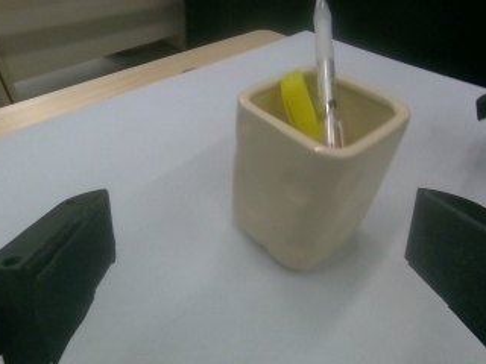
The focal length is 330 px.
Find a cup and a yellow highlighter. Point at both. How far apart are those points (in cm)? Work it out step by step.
Cup: at (304, 184), depth ≈ 17.3 cm
Yellow highlighter: at (298, 103), depth ≈ 20.0 cm
Offset across the image ≈ 4.9 cm
Depth offset = 20.0 - 17.3 = 2.7 cm
Distance = sqrt(offset across the image^2 + depth offset^2) = sqrt(4.9^2 + 2.7^2) = 5.6 cm
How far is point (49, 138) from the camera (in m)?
0.334
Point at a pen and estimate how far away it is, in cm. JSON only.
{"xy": [327, 109], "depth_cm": 21.1}
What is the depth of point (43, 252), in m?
0.064
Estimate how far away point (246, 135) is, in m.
0.193
